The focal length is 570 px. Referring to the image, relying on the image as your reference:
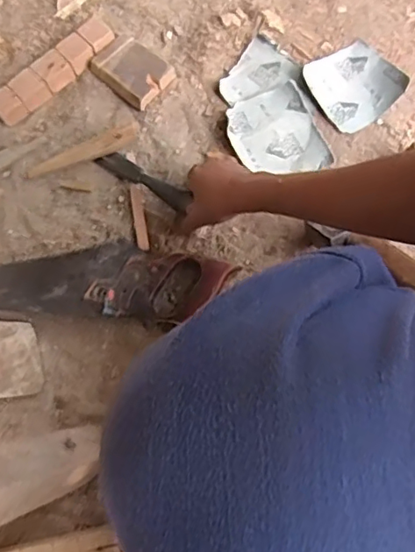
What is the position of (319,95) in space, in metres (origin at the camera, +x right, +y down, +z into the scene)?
(0.149, -0.241, 0.744)

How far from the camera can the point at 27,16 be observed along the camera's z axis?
0.766 m

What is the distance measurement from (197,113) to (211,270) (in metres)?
0.225

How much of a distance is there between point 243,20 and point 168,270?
0.384 meters

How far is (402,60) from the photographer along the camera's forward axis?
0.745m

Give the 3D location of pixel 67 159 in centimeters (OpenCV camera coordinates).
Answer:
(-17.9, -15.0, 71.8)

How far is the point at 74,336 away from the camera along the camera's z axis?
0.657 meters

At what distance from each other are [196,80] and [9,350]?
16.57 inches

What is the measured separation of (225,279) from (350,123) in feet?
0.881

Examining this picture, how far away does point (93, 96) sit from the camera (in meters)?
0.735

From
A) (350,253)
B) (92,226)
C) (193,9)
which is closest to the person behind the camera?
(350,253)

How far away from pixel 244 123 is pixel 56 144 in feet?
0.804

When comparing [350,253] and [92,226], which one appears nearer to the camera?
[350,253]

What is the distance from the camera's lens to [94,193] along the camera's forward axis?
2.347ft

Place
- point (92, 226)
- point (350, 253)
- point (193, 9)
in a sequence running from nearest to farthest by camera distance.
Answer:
point (350, 253) < point (92, 226) < point (193, 9)

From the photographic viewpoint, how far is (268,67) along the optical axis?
0.753 meters

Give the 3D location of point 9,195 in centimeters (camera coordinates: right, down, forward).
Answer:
(-25.3, -10.2, 71.7)

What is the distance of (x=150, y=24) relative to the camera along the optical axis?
0.776 metres

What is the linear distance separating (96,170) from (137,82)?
0.411 feet

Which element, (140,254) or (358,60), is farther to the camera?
(358,60)

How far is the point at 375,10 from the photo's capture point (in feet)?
2.573

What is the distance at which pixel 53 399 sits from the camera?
64.0cm

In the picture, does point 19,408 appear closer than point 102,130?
Yes
